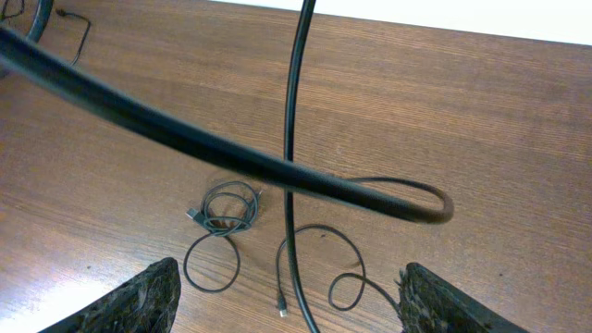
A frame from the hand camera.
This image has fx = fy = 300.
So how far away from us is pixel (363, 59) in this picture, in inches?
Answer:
16.8 inches
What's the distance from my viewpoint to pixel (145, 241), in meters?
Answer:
0.438 meters
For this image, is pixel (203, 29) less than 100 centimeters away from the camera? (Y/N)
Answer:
Y
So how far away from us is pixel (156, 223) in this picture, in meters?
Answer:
0.440 meters
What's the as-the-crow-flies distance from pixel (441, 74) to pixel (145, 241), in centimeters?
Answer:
47.9 centimeters
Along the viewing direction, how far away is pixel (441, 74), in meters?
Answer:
0.402 meters
